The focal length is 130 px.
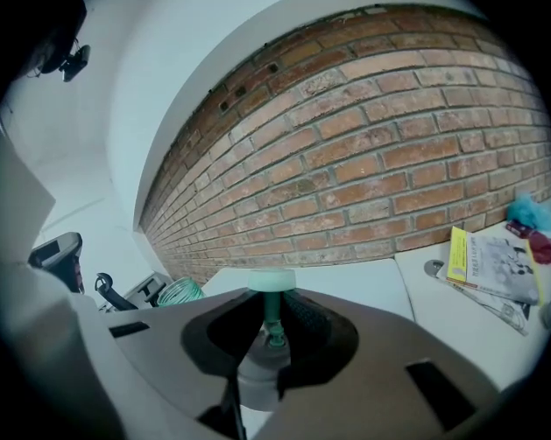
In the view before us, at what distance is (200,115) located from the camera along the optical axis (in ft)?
1.25

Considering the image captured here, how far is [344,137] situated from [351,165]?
68mm

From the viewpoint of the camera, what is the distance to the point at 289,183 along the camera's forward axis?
363mm

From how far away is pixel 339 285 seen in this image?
32.1 centimetres

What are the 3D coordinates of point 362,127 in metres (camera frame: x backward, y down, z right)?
(-0.234, -0.211, 0.196)

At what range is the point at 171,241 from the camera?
97.5 cm

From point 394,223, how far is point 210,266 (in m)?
0.94

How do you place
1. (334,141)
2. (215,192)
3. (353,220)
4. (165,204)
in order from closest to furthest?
(334,141)
(353,220)
(215,192)
(165,204)

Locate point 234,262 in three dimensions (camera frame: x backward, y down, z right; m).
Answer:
(-0.636, 0.219, -0.210)

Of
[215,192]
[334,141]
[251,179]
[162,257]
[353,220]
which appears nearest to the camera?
[334,141]

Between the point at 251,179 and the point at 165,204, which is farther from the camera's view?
the point at 165,204

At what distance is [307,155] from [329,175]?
0.247ft

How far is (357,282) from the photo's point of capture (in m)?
0.30

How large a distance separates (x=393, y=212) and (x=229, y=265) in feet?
2.40

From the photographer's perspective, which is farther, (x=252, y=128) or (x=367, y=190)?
(x=252, y=128)

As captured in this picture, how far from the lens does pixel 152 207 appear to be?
90.9 centimetres

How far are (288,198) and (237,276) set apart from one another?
42.8 cm

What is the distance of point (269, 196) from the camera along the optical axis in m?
0.41

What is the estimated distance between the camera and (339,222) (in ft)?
1.13

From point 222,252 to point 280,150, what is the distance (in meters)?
0.55

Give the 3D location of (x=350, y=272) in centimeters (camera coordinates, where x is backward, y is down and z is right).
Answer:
(-34.3, 15.4, 22.2)

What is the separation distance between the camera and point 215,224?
57.8 cm
